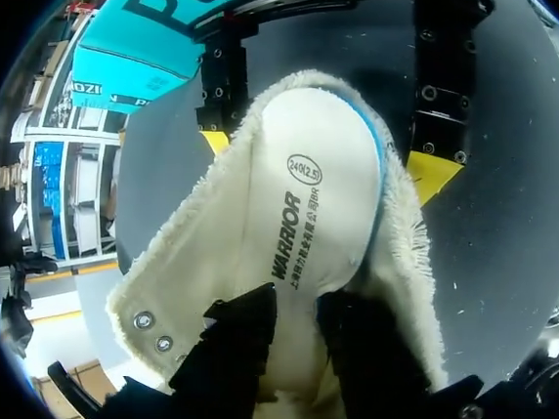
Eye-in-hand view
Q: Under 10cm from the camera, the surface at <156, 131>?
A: Nope.
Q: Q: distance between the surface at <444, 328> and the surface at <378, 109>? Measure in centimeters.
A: 14.8cm.
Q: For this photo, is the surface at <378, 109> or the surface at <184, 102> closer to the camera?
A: The surface at <378, 109>.
